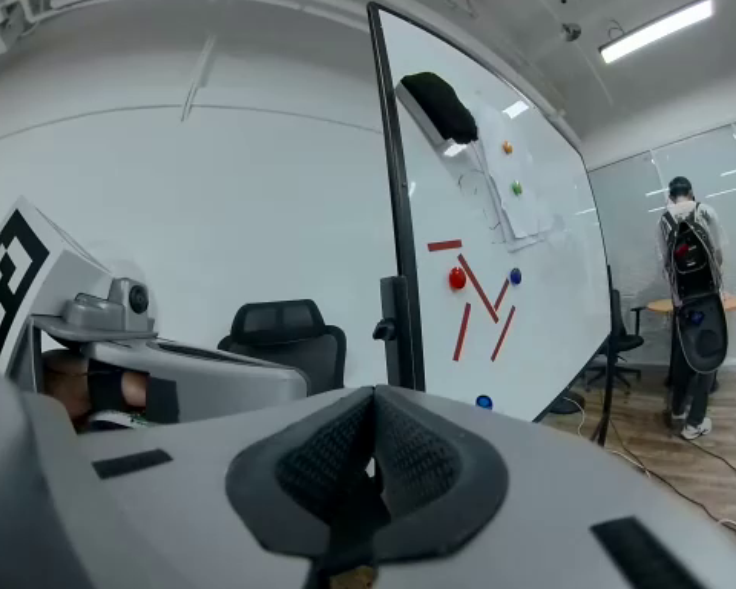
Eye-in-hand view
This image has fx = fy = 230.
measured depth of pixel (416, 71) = 29.2 cm
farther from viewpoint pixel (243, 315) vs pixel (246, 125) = pixel (246, 125)
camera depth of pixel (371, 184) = 126.2 cm
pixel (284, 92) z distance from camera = 104.6 cm
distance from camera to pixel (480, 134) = 35.2 cm
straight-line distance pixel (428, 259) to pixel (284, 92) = 150.3 cm
